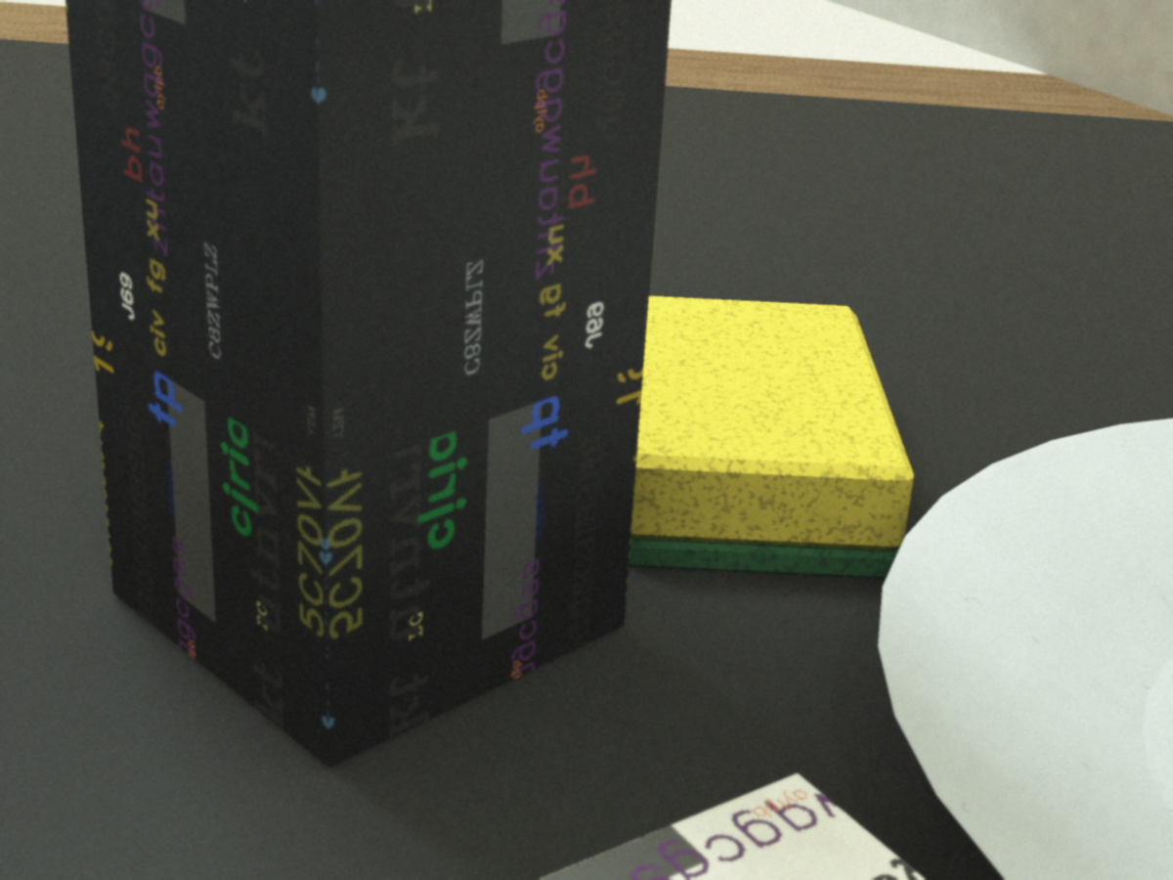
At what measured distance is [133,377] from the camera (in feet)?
0.954

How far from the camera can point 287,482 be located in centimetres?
26.3

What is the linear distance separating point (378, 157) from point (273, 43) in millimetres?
21

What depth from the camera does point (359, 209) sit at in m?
0.241

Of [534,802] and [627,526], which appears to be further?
[627,526]

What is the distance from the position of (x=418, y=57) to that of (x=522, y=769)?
116 millimetres

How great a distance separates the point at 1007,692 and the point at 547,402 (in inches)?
3.54

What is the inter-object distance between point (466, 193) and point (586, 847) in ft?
0.333

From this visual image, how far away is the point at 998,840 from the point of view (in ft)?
0.783

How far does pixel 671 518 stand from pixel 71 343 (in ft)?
0.562

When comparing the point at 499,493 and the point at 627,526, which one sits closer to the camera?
the point at 499,493

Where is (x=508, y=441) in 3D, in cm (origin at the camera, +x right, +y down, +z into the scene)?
(-1.3, 0.0, 28.0)

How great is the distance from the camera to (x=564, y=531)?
298mm

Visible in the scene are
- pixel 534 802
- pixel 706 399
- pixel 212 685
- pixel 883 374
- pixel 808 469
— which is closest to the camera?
pixel 534 802

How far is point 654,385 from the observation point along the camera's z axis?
0.360 metres

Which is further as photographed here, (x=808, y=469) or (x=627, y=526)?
(x=808, y=469)

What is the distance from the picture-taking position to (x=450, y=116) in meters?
0.246

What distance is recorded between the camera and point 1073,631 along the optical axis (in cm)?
31.1

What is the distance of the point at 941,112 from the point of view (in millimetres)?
653

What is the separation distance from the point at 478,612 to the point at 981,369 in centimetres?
19.6

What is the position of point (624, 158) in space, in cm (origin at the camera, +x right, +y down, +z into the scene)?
(0.6, -4.5, 27.5)

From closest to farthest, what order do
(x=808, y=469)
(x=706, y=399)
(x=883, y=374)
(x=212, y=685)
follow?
(x=212, y=685) → (x=808, y=469) → (x=706, y=399) → (x=883, y=374)

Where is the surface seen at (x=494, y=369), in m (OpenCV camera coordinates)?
(-0.015, -0.011, 0.271)
